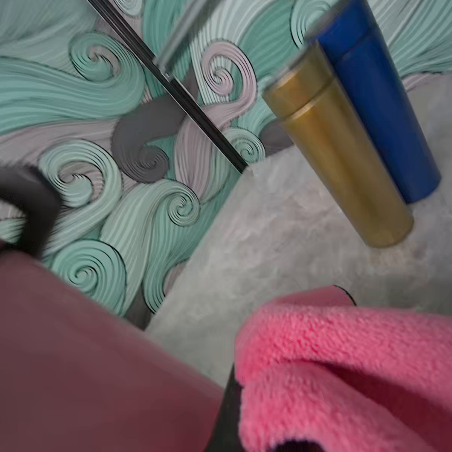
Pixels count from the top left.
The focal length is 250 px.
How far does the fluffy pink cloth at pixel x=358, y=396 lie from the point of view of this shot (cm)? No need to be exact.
I'd estimate 6 centimeters.
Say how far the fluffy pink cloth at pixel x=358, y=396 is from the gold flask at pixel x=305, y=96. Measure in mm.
216 millimeters
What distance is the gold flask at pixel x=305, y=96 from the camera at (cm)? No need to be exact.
Maybe 22 centimeters.
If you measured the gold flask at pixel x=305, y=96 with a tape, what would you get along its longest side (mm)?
My estimate is 223 millimeters.
